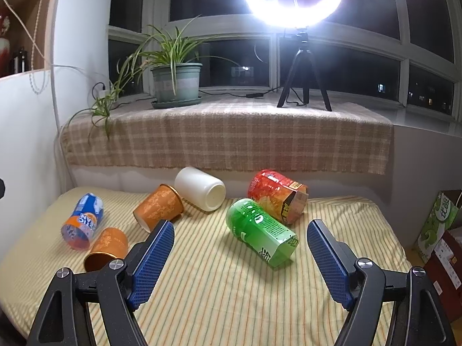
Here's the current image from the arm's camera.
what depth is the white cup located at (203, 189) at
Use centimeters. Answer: 39.3 centimeters.
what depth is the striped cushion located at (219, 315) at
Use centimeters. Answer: 21.2 centimeters.
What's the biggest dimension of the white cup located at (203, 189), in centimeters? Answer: 11.2 centimeters.
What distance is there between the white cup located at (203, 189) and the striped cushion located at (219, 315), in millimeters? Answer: 236 millimeters.
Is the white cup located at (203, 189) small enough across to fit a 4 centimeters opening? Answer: No.
